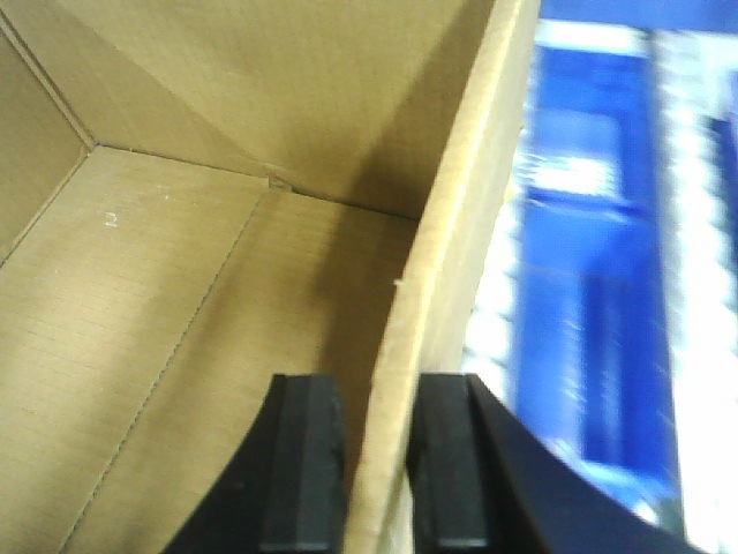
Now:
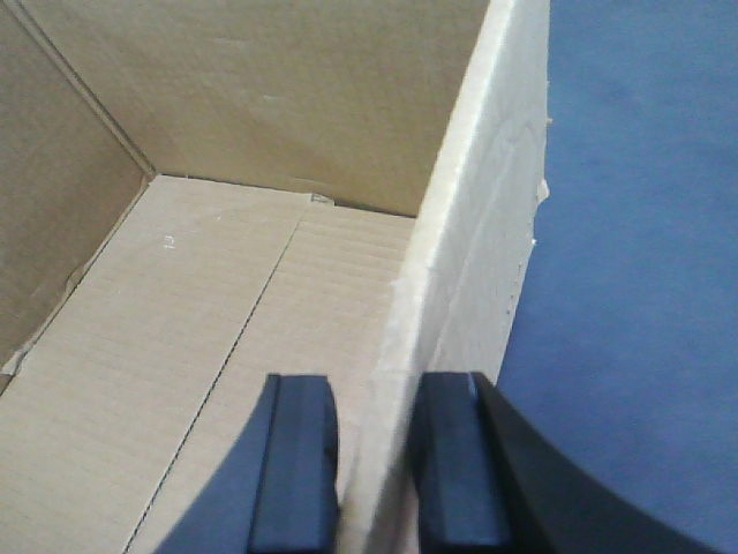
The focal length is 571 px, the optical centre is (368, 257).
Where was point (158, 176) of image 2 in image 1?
[98, 147]
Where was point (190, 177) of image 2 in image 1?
[137, 150]
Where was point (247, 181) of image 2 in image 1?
[201, 160]
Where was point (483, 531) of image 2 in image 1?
on the gripper
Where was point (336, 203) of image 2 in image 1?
[294, 190]
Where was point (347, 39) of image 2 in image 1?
[328, 24]
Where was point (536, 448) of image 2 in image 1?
on the gripper
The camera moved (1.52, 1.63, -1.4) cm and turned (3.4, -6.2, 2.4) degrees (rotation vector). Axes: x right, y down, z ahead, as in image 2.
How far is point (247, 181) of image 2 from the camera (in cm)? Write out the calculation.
Match in image 1: (201, 160)
Lens distortion: small
With the camera's turn undone = (201, 160) rotated by (-3.4, 6.2, -2.4) degrees = (264, 202)
Parallax in y = 202 - 181 = 21 px
Pixels from centre = 202 - 257 = -55 px
Depth = (focal length × move down - pixels from centre × move ahead) / parallax = (571 × 1.63 - (-55) × (-1.4)) / 21 = (930.73 - 77) / 21 = 853.73 / 21 = 40.7 cm
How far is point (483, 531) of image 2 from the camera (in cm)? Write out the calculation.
Match in image 1: it moves with the camera, so can't triangulate
Depth by eye ≈ 7.2 cm
